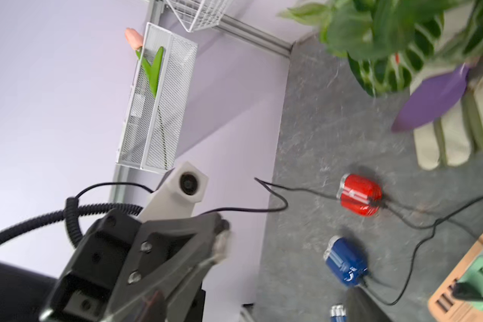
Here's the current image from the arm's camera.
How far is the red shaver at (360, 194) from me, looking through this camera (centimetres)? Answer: I'd say 40.8 cm.
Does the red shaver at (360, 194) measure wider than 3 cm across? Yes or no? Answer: yes
